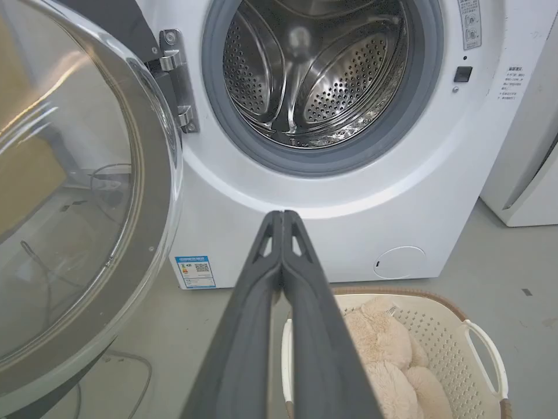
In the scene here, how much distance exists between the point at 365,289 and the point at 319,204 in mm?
174

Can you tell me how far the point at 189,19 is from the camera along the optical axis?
360mm

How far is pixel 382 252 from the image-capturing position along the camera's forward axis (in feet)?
1.991

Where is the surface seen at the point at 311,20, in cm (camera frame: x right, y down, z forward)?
(7.7, -44.9, 65.3)

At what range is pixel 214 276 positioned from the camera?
0.646 m

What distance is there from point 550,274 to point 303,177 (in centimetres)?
71.9

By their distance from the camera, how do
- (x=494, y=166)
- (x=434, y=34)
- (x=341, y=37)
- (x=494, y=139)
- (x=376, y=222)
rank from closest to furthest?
1. (x=434, y=34)
2. (x=494, y=139)
3. (x=376, y=222)
4. (x=341, y=37)
5. (x=494, y=166)

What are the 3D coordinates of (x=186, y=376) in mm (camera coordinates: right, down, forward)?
(-179, 324, 556)

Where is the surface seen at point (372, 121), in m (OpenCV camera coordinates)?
(0.164, -0.154, 0.490)

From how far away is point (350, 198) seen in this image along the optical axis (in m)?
0.532

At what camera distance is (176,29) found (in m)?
0.366

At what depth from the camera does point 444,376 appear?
472 mm

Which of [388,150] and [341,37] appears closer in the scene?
[388,150]

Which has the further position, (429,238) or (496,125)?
(429,238)

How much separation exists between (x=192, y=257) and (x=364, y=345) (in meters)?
0.372

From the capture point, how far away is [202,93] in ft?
1.371

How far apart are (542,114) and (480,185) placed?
380 mm

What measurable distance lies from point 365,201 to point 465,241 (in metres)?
0.471

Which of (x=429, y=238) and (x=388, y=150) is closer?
(x=388, y=150)

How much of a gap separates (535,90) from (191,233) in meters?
0.897

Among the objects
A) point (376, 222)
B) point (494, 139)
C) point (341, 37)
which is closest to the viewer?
point (494, 139)

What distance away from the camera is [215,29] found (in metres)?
0.367

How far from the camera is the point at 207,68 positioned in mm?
397
